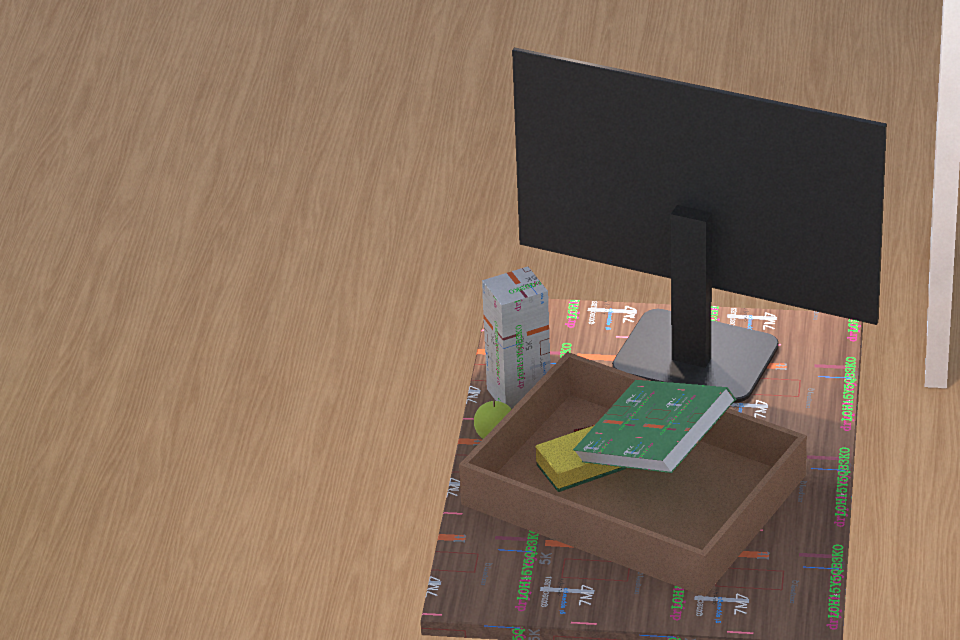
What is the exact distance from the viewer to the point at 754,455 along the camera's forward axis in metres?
4.969

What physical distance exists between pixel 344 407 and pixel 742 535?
5.984 ft

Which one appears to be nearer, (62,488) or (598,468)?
(598,468)

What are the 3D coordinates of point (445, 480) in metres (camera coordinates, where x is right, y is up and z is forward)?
(-0.064, -0.297, 6.328)

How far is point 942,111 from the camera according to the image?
6105 millimetres

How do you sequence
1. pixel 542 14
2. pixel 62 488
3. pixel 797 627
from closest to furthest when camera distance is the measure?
pixel 797 627 < pixel 62 488 < pixel 542 14

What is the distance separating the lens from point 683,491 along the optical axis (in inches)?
193.91

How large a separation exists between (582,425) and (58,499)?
158.6 cm

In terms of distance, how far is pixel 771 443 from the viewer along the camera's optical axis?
16.196ft

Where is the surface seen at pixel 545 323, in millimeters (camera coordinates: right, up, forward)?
(96, -5, 5017)

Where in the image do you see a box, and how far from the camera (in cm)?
[515,334], 500.4 cm

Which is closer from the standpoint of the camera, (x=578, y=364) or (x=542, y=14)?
(x=578, y=364)

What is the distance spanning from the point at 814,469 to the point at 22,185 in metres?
2.659

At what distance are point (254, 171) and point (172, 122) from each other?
0.267 m

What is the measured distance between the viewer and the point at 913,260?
6814 millimetres

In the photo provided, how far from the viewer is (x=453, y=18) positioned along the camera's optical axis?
24.907 feet

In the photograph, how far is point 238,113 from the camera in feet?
24.025

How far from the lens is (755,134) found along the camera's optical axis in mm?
4881

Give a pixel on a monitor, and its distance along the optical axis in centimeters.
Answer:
(699,205), 499.8 centimeters
